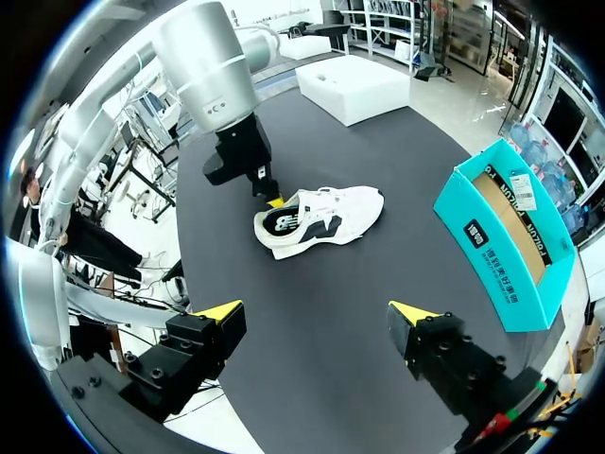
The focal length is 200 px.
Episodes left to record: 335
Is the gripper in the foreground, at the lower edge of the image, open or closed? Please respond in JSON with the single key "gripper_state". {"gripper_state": "open"}
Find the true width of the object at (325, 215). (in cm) 11.4
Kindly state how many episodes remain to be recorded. 335 episodes
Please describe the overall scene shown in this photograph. A white and black sneaker rests on a dark grey table, with a white robotic arm reaching towards it from above. A turquoise box stands on the right side of the table and a white box lies near the far edge. The surroundings appear to be a laboratory or workshop with shelves, equipment and a person at the left.
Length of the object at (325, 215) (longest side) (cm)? 28.9
